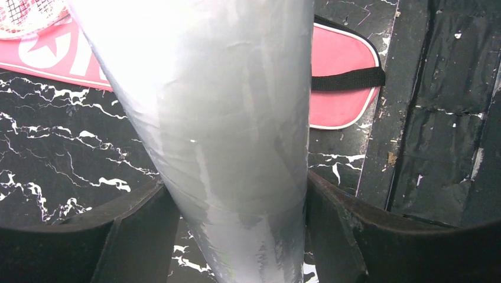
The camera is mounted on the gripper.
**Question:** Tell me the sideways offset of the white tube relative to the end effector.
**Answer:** Left 7mm.

